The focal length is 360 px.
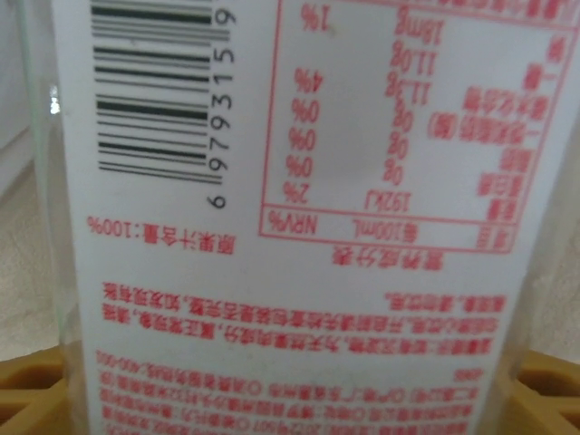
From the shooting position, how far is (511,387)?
6.1cm

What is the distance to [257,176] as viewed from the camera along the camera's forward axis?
0.156ft

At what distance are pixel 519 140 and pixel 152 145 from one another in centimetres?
4.9

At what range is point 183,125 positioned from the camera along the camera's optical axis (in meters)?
0.05

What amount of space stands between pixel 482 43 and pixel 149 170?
46 millimetres

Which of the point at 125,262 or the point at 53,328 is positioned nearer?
the point at 125,262

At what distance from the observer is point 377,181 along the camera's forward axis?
47 mm

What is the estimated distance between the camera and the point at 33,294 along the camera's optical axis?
97 millimetres

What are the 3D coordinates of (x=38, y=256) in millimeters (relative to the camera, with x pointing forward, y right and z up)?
(94, -66, -11)

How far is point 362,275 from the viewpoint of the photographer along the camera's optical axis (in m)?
0.05

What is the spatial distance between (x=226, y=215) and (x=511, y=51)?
43mm

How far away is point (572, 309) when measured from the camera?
84 mm

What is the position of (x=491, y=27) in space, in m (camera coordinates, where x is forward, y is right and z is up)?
(0.044, 0.025, 0.023)

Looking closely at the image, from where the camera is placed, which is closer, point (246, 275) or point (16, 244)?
point (246, 275)

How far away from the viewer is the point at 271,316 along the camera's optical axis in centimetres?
5.2

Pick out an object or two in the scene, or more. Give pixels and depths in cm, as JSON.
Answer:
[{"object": "white-labelled bottle", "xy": [317, 227], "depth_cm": 4.9}]
